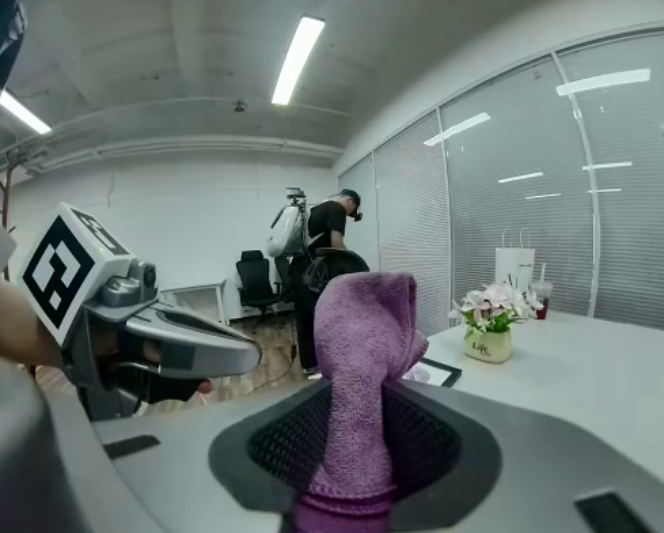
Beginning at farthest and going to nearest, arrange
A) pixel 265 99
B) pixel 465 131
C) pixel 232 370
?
pixel 265 99 → pixel 465 131 → pixel 232 370

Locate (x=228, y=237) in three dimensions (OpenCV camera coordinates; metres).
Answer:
(-1.633, -0.472, 3.129)

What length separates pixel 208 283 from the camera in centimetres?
272.4

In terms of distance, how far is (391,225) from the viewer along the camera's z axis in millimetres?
2399

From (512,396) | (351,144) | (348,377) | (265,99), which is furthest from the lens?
(351,144)

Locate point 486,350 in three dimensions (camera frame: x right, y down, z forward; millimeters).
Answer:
(374, 201, 392)

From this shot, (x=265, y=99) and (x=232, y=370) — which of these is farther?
(x=265, y=99)

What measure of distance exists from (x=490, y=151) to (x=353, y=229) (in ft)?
7.26

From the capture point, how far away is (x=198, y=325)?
0.560 feet

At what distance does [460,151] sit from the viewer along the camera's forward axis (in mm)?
1453

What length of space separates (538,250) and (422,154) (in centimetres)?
144.4

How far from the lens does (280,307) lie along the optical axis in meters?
3.33

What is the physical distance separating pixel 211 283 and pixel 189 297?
0.53 metres

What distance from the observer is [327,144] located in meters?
3.50

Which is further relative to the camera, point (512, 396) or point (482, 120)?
point (482, 120)

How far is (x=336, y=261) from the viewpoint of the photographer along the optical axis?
2.512ft

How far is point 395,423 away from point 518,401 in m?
0.39

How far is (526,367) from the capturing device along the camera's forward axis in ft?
1.06

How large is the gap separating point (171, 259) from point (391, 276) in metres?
3.62

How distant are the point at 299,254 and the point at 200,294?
7.133 ft

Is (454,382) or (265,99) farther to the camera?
(265,99)

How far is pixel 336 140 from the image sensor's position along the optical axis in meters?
3.55

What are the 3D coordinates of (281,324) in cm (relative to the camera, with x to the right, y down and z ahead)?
(-77.4, 86.5, 302.5)
